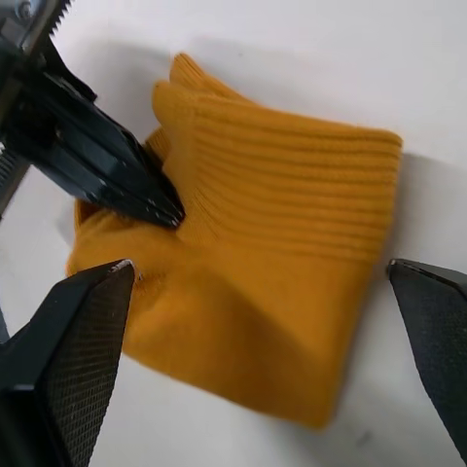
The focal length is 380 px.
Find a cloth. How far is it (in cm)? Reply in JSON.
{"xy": [248, 294], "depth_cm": 11.3}
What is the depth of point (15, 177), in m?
0.17
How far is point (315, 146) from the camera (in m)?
0.10
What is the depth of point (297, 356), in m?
0.10
